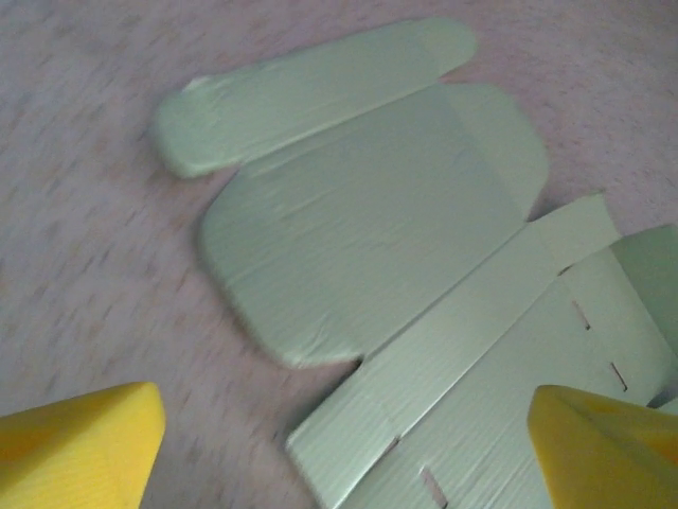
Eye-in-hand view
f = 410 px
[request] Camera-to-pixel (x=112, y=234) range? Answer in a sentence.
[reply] From the look of it, pixel (x=112, y=234) is 15.4 cm from the camera.
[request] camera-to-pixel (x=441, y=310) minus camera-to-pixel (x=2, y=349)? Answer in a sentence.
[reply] Along the optical axis, pixel (x=441, y=310) is offset behind pixel (x=2, y=349) by 7.8 cm.
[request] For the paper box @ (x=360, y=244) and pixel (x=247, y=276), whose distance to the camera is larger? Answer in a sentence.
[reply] Of the pair the paper box @ (x=360, y=244) and pixel (x=247, y=276), the one farther out is the paper box @ (x=360, y=244).
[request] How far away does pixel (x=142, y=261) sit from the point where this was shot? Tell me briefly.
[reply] The z-distance from the camera to pixel (x=142, y=261) is 15.6 cm.
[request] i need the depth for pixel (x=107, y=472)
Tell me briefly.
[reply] The distance between the lens and pixel (x=107, y=472) is 7.4 cm.
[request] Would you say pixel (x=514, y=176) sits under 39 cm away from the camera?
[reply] Yep
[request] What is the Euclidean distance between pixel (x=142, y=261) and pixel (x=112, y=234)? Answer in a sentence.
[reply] The actual distance between pixel (x=142, y=261) and pixel (x=112, y=234) is close to 1.4 cm.
